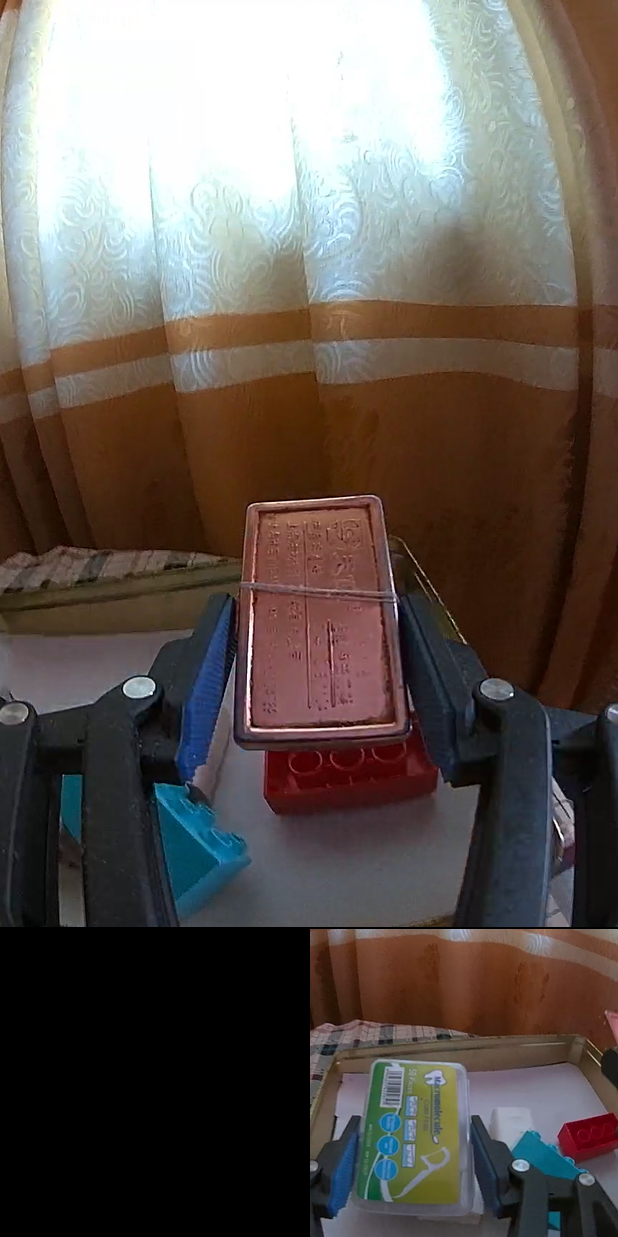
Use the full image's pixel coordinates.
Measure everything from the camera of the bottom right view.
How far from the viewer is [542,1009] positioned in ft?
1.247

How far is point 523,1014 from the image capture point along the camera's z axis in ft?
1.278

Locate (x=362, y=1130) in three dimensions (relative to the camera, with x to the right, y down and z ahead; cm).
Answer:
(-4.5, 2.2, 9.7)

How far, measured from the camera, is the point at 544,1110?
23.0 centimetres

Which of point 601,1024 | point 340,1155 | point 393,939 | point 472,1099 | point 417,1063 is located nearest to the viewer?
point 340,1155

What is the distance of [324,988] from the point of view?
16.58 inches

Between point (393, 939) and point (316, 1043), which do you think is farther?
point (393, 939)

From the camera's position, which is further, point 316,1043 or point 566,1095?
point 316,1043

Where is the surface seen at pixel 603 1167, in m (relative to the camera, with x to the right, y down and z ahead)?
(0.134, 0.079, 0.181)

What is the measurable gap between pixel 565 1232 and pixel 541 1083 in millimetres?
206

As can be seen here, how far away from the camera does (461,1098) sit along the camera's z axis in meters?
0.114

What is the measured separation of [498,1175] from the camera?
0.261 ft

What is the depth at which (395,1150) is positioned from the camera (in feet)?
0.309

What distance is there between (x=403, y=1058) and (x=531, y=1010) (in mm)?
252

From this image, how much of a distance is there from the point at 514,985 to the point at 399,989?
0.219 m

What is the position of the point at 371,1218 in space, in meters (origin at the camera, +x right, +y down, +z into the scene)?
(-0.059, 0.098, 0.137)

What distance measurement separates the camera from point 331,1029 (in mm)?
312

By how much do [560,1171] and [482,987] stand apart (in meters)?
0.348

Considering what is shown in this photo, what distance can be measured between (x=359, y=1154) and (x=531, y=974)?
36.3 centimetres

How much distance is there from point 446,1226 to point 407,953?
0.421m

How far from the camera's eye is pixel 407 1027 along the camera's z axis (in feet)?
1.108

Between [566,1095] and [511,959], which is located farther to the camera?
[511,959]

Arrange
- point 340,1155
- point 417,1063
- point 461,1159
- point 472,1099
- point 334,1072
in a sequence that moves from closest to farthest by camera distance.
point 340,1155
point 461,1159
point 417,1063
point 334,1072
point 472,1099
